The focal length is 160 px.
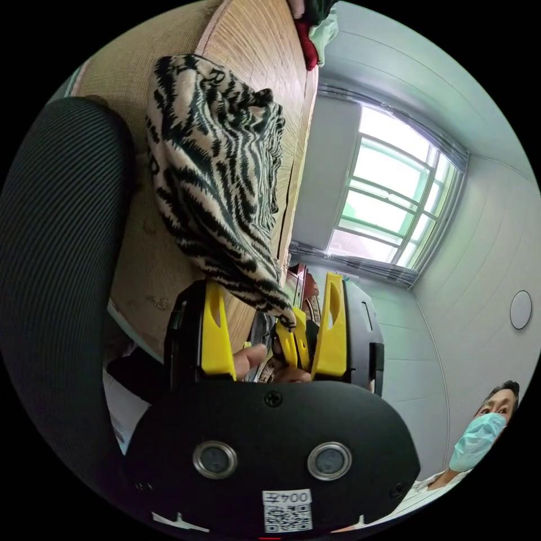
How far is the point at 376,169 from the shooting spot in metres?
1.876

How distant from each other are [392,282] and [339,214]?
1.961 metres

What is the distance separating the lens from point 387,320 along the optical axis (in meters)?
2.228

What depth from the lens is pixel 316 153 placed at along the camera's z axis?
192.2 cm

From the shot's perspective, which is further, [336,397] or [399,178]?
[399,178]

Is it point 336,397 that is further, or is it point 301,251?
point 301,251

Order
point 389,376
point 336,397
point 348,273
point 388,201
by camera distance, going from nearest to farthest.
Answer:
point 336,397 → point 389,376 → point 388,201 → point 348,273

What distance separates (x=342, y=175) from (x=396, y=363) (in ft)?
9.561

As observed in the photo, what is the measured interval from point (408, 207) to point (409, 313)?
6.521 ft

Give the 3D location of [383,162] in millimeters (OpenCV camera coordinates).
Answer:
(1728, -1786, 1759)

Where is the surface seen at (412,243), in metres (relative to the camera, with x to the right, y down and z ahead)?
(2.853, -0.665, 2.483)

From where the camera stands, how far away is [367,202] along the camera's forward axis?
7.482ft

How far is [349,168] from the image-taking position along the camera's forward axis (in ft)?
6.425

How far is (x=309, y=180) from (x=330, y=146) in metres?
0.638

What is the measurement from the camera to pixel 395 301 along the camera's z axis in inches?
101.39

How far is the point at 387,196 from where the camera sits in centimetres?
210.7

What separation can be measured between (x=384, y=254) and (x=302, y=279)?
6.427 feet

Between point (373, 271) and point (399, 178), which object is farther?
point (373, 271)

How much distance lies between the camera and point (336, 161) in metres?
1.933

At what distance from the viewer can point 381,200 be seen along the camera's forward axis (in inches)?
85.82

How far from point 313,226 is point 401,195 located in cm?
173.1

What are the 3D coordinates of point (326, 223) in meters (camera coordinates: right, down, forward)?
(0.911, -0.910, 2.611)

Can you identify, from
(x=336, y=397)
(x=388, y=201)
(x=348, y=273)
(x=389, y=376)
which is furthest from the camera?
(x=348, y=273)
